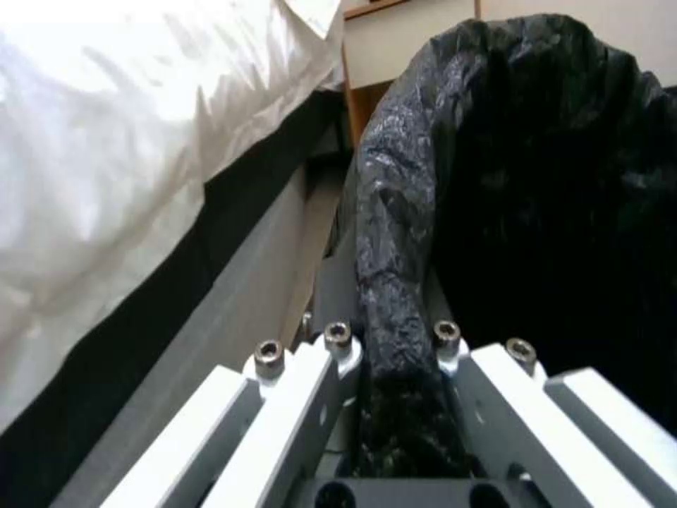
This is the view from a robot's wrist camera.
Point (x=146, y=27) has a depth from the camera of 377 millimetres.
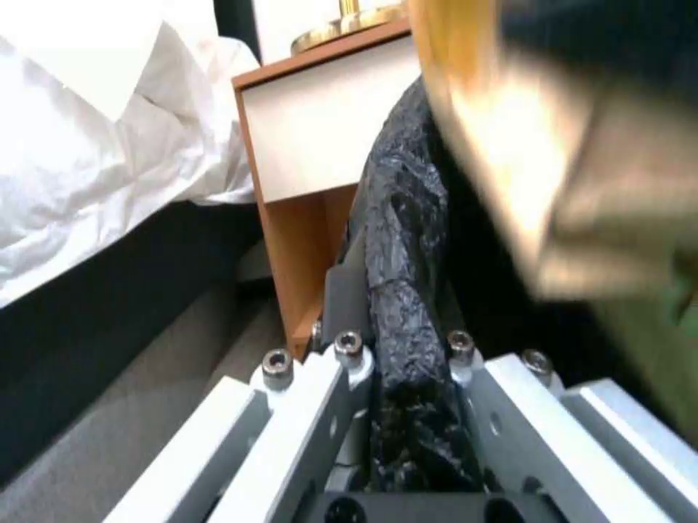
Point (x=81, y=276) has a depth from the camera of 396 millimetres.
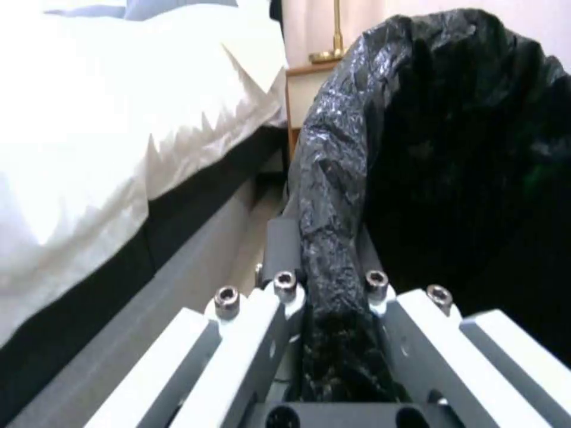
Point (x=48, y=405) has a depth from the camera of 378 millimetres.
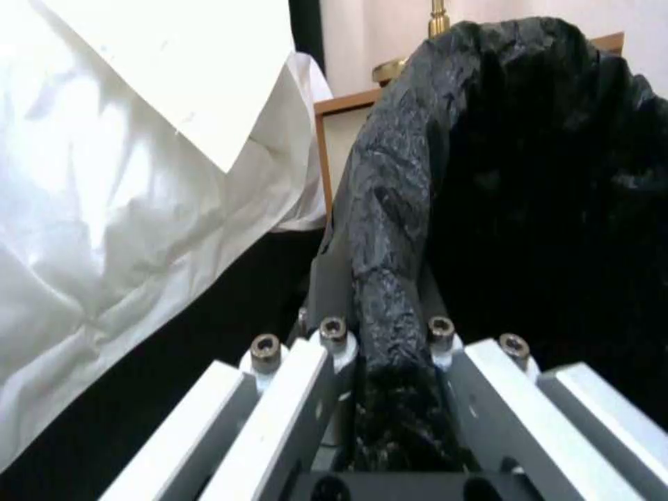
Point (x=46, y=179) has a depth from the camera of 209 millimetres.
